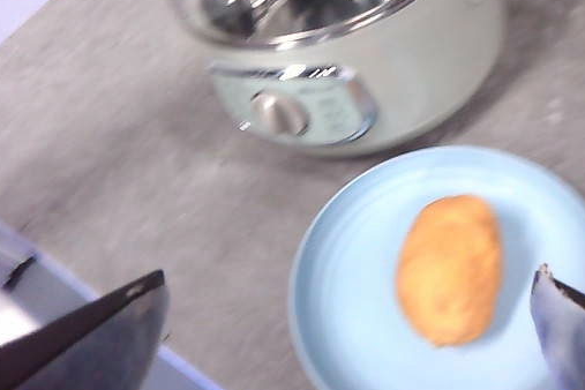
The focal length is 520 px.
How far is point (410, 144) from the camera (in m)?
0.42
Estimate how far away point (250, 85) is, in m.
0.35
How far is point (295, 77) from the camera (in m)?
0.34
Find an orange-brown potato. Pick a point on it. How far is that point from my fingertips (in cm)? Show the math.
Where the fingertips would meet: pixel (351, 284), depth ≈ 13.4 cm
Orange-brown potato: pixel (449, 275), depth ≈ 28.9 cm
Forward = object depth − fingertip depth = 28.9 − 13.4 = 15.5 cm
Right of the fingertips ≈ 5.4 cm
Down from the fingertips ≈ 2.5 cm
Total distance = √(forward² + right² + down²) = √(15.5² + 5.4² + 2.5²) = 16.6 cm
